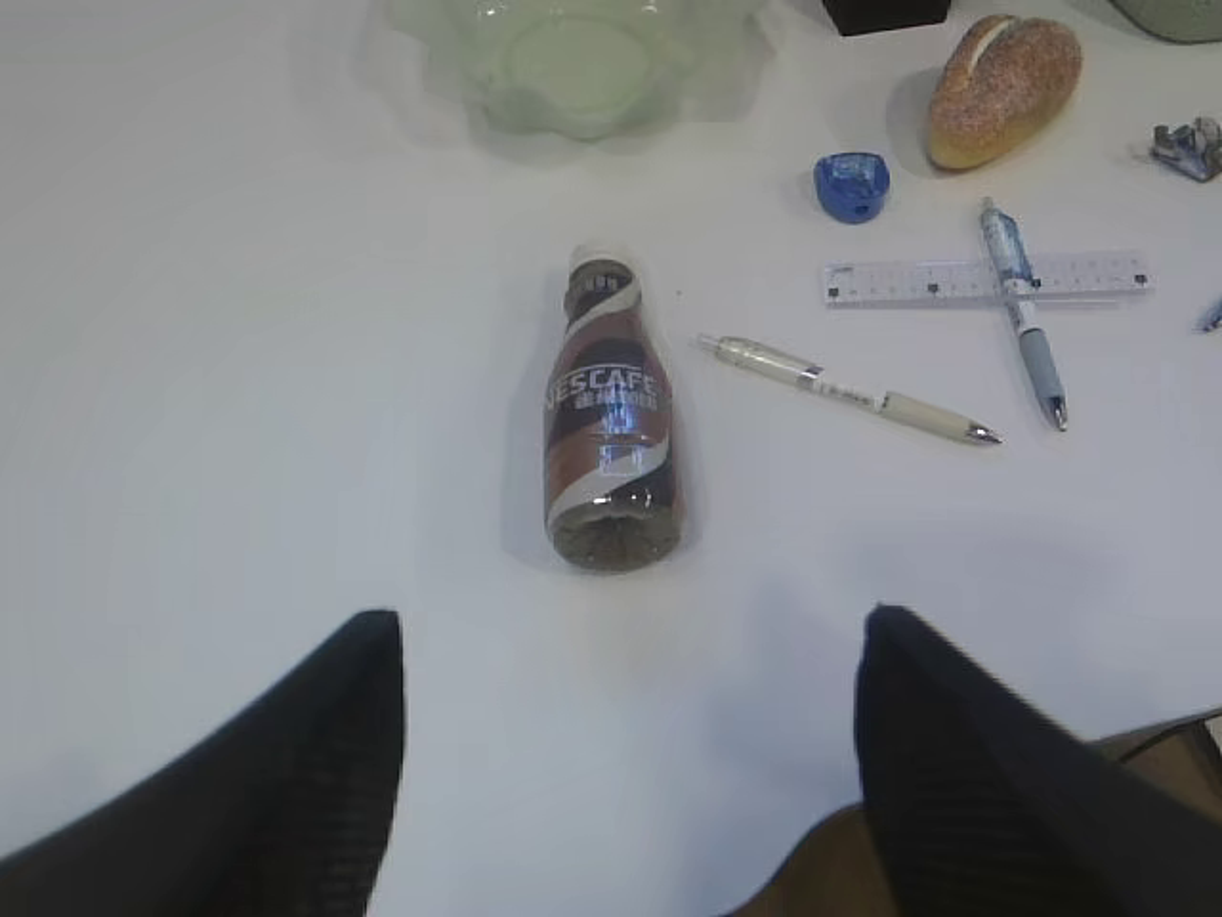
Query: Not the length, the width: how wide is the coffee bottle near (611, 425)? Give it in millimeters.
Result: 55 millimeters
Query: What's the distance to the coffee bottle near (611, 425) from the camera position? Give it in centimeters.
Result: 37.5 centimeters
